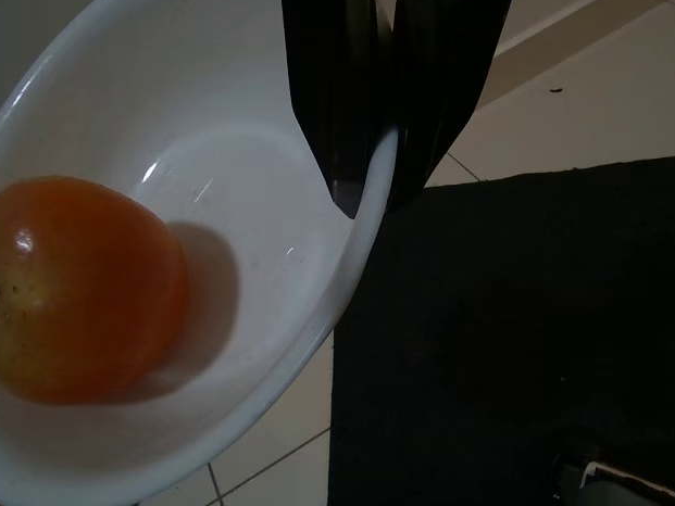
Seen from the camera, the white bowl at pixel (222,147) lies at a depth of 155 mm.
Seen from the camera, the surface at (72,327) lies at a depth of 105 mm.
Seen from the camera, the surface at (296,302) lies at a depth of 122 mm.
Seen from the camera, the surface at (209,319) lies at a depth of 131 mm.
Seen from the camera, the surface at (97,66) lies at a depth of 153 mm.
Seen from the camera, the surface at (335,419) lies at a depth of 623 mm.
